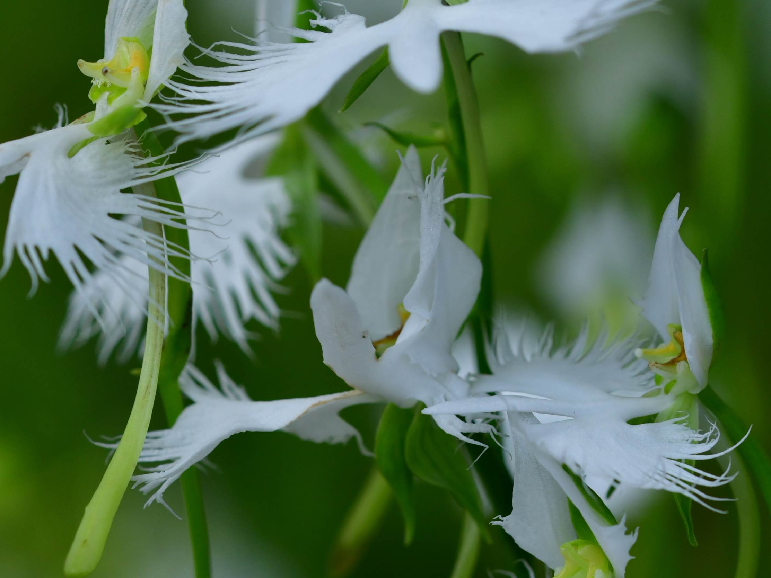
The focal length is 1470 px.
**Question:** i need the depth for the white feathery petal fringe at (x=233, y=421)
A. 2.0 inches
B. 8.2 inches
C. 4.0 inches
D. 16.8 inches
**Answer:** C. 4.0 inches

